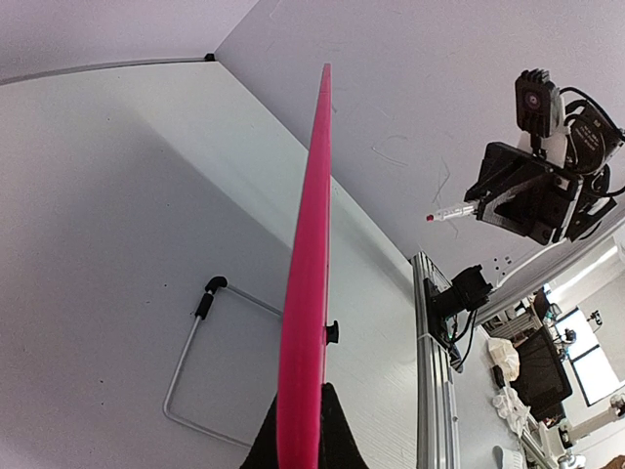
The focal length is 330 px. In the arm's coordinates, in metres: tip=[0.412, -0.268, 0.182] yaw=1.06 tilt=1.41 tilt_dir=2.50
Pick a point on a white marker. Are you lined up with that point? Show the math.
White marker: pixel (463, 209)
Spot straight below the gripper: (136, 456)
Error right in the picture ≈ 0.104 m
Error up in the picture ≈ 0.144 m
Picture right, in the arm's axes = (cos(yaw), sin(yaw)) = (cos(1.06), sin(1.06)) = (0.489, 0.872)
Picture up, in the arm's axes = (-sin(yaw), cos(yaw)) = (-0.872, 0.489)
Move = error right × picture right + error up × picture up = 0.104 × (0.489, 0.872) + 0.144 × (-0.872, 0.489) = (-0.075, 0.161) m
Goal = tip + move = (0.412, -0.268) + (-0.075, 0.161) = (0.337, -0.107) m
Distance to move = √((-0.075)² + 0.161²) = 0.178 m
Lined up (within 0.02 m)? 0.178 ≥ 0.02, so no
